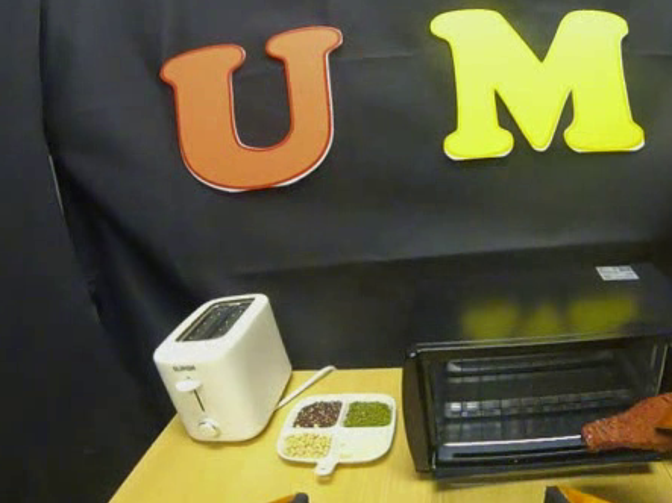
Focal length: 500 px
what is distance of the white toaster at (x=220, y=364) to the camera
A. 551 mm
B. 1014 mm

A

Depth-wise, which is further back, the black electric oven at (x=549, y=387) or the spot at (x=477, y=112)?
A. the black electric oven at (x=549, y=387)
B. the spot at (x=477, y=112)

B

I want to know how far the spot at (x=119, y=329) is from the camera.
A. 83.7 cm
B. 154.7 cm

A

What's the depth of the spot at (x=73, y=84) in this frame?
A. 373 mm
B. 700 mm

B

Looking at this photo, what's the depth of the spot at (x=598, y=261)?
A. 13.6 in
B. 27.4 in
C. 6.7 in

B

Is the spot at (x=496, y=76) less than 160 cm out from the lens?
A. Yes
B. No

A

